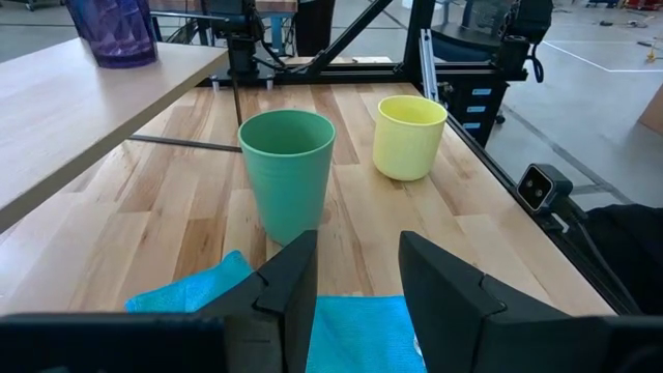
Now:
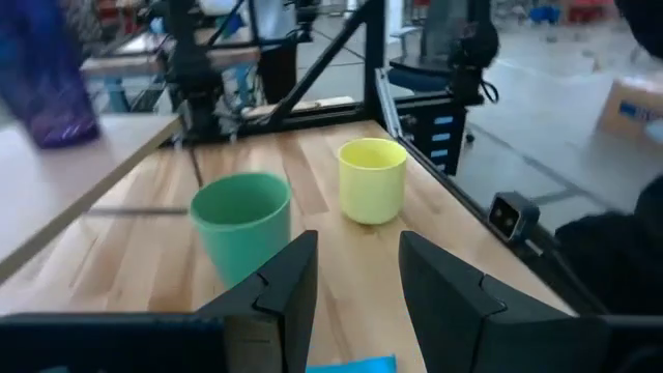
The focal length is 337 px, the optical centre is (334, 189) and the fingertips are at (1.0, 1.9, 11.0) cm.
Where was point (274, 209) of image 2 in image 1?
[318, 145]
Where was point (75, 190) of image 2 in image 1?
[126, 111]
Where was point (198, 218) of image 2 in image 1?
[243, 143]
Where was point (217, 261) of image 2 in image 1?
[255, 188]
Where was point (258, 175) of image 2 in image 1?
[303, 112]
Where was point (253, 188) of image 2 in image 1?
[298, 122]
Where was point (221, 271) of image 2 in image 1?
[258, 201]
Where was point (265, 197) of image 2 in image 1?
[310, 132]
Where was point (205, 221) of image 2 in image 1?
[250, 146]
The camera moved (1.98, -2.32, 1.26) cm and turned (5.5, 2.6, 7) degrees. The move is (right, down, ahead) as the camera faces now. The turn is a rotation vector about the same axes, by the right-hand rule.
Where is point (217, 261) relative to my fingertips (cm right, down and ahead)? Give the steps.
Same point in image 1: (255, 188)
Lens distortion: small
With the camera's turn undone = (255, 188) rotated by (-5.5, -2.6, -7) degrees = (241, 231)
Parallax in y = 231 - 261 = -30 px
Pixels from centre = 231 - 189 = 42 px
Depth = (focal length × move down - pixels from centre × move ahead) / parallax = (337 × (-2.32) - 42 × 1.26) / (-30) = (-781.84 - 52.92) / (-30) = -834.76 / (-30) = 27.8 cm
Right of the camera = (x - centre x) × depth / focal length = (217 - 334) × 27.8 / 337 = -9.7 cm
Down from the camera = (y - centre y) × depth / focal length = (261 - 189) × 27.8 / 337 = 5.9 cm
From the fingertips = (right, down, depth) - fingertips = (-9.7, 5.9, 27.8) - (1.0, 1.9, 11.0) = (-10.7, 4.0, 16.8) cm
Between the fingers? no
